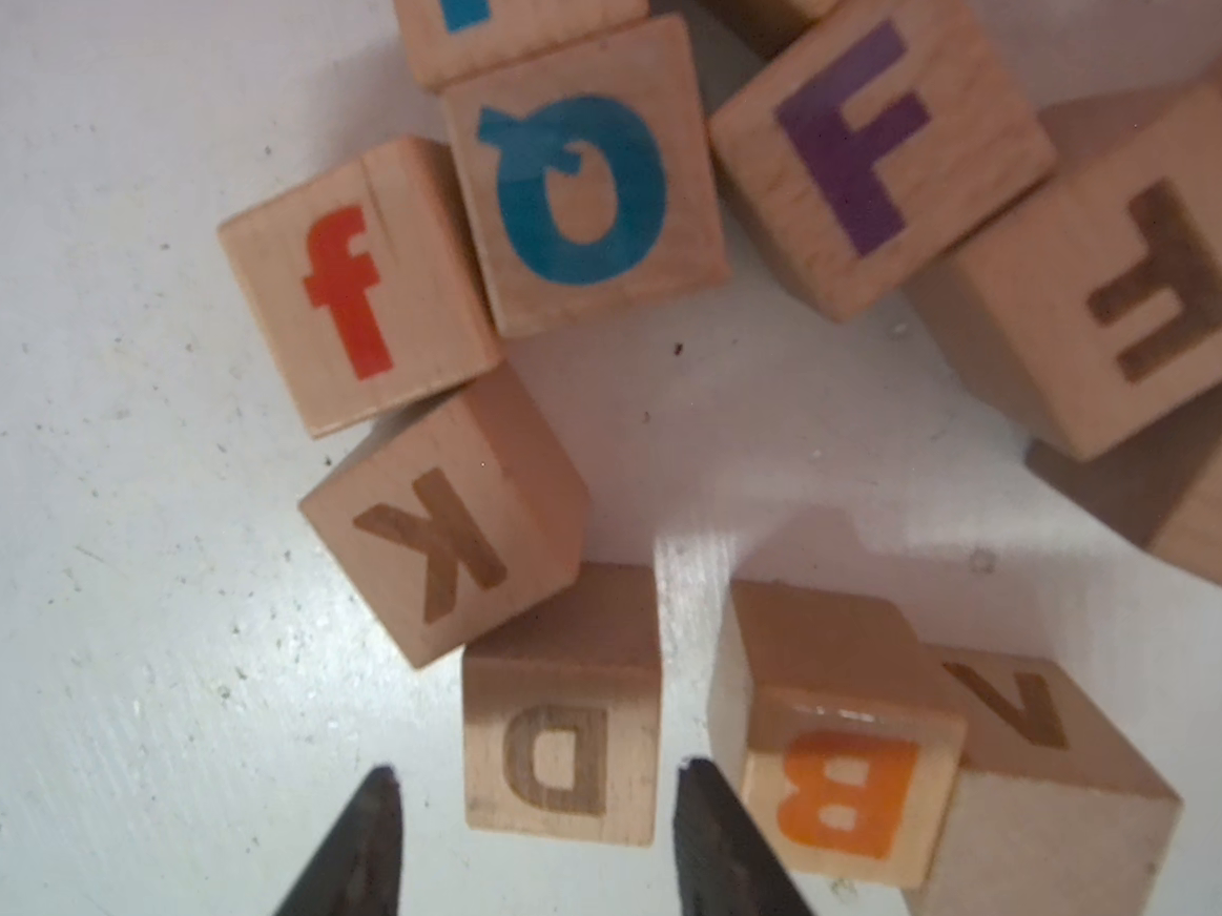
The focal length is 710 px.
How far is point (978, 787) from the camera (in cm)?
10.0
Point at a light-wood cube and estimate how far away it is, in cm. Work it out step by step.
Position in the image: (1138, 280)
Endpoints: (1054, 180), (1186, 400)
Size in pixels = sqrt((1186 - 1054)**2 + (400 - 180)**2) = 257 px
Physical size ~ 3.0 cm
Distance from the camera = focal length * physical size / size in pixels = 710 * 3.0 / 257 = 8.3 cm
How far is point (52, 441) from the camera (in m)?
0.14
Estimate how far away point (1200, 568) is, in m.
0.09
